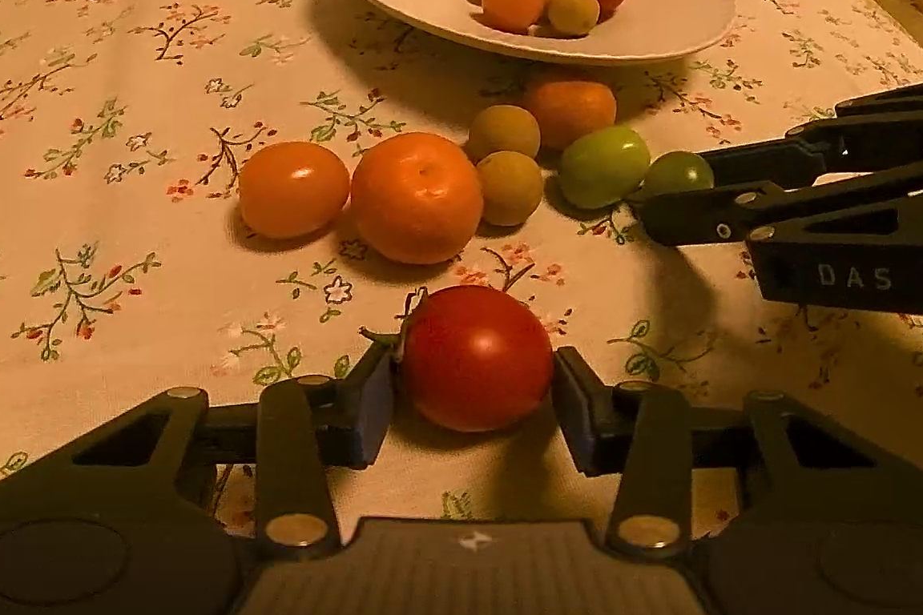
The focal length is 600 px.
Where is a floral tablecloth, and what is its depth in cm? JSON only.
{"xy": [90, 119], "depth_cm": 19.0}
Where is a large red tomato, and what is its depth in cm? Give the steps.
Location: (477, 355)
Edge pixels: (400, 359), (552, 359)
Span in the image = 552 - 400 = 152 px
Actual span ~ 3.2 cm
Depth = focal length * actual span / span in the image = 600 * 3.2 / 152 = 12.6 cm
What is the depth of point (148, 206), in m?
0.166
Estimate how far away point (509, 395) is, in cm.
11.8
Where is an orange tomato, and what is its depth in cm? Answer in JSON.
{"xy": [294, 188], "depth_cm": 15.7}
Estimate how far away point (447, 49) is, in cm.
23.6
